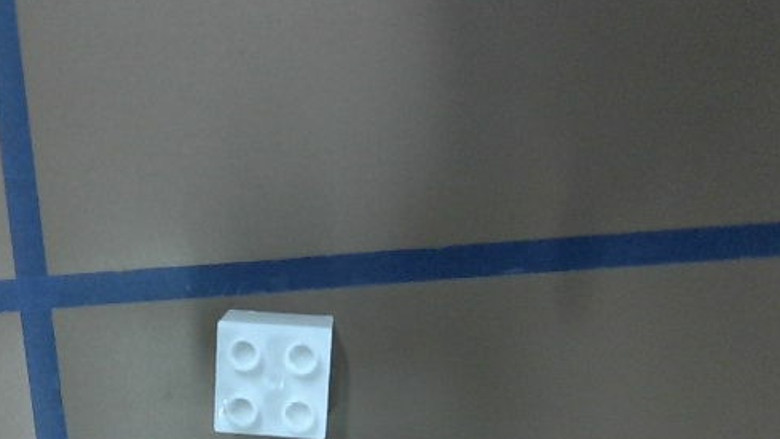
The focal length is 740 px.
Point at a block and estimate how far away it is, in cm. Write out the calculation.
Location: (271, 390)
Edges: (216, 371), (329, 378)
Size in pixels = sqrt((329 - 216)^2 + (378 - 371)^2) = 113 px
True size: about 3.1 cm
Distance = focal length * true size / size in pixels = 740 * 3.1 / 113 = 20.3 cm
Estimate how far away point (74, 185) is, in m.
0.220
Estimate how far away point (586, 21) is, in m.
0.207
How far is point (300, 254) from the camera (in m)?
0.220
